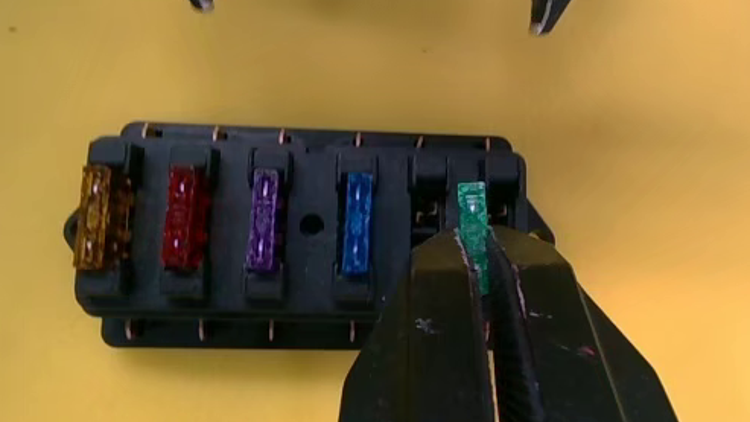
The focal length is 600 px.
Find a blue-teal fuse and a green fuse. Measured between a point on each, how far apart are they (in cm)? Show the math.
Blue-teal fuse: at (355, 264), depth ≈ 11.8 cm
Green fuse: at (473, 218), depth ≈ 10.4 cm
Gap across the image ≈ 2.4 cm
Depth gap = 11.8 - 10.4 = 1.4 cm
Total distance = √(gap across the image² + depth gap²) = √(2.4² + 1.4²) = 2.8 cm
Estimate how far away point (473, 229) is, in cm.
10.1
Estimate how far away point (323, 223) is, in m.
0.124
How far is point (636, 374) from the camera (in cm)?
6.5
